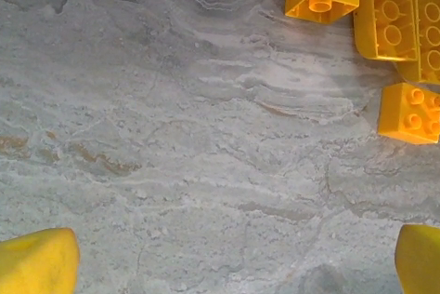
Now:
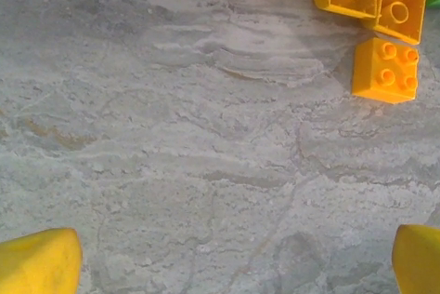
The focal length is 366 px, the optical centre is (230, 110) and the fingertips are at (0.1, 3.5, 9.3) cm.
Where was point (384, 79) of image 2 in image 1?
[412, 124]
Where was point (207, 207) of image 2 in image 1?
[240, 237]
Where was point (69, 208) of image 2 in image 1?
[112, 232]
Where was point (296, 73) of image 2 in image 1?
[328, 110]
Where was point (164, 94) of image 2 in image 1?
[206, 126]
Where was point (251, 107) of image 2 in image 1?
[285, 142]
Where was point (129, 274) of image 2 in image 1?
out of view
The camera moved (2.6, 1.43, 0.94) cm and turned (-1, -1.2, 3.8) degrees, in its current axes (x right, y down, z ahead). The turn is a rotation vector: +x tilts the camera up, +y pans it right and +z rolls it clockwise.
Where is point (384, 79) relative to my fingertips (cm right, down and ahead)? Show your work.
In image 1: (412, 124)
Lens distortion: small
Corrected for the turn = (412, 124) rotated by (1, 1.2, -3.8) degrees = (422, 105)
Shift in x = 422 - 384 = 38 px
Pixels from centre = 422 - 230 = 192 px
Depth = (focal length · move right - pixels from centre · move ahead) / shift = (366 · 2.6 - 192 · 0.94) / 38 = (951.6 - 180.48) / 38 = 771.12 / 38 = 20.3 cm
Right of the camera ≈ 8.7 cm
Down from the camera ≈ -1.7 cm
Offset = (right, down, depth) - fingertips = (8.7, -1.7, 20.3) - (0.1, 3.5, 9.3) = (8.6, -5.2, 11.0) cm
If I closed now, would that point be between the fingertips? no
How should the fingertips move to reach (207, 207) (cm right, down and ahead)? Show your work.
In image 1: (240, 237)
Lens distortion: small
Corrected for the turn = (240, 237) rotated by (1, 1.2, -3.8) degrees = (256, 229)
Shift in x = 256 - 207 = 49 px
Pixels from centre = 256 - 230 = 26 px
Depth = (focal length · move right - pixels from centre · move ahead) / shift = (366 · 2.6 - 26 · 0.94) / 49 = (951.6 - 24.44) / 49 = 927.16 / 49 = 18.9 cm
Right of the camera = (x - centre x) · depth / focal length = (207 - 230) · 18.9 / 366 = -1.2 cm
Down from the camera = (y - centre y) · depth / focal length = (207 - 110) · 18.9 / 366 = 5.0 cm
Offset = (right, down, depth) - fingertips = (-1.2, 5.0, 18.9) - (0.1, 3.5, 9.3) = (-1.3, 1.5, 9.6) cm
If I closed now, would that point be between the fingertips? no
